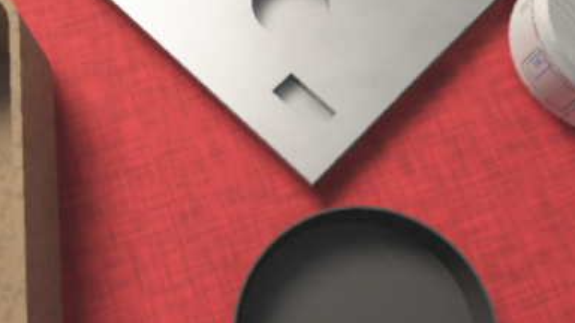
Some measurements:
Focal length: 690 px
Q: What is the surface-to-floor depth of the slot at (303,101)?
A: Approximately 0.006 metres
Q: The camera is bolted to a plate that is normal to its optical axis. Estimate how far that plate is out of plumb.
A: Approximately 74 degrees
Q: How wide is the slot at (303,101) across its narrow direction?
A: Approximately 0.012 metres
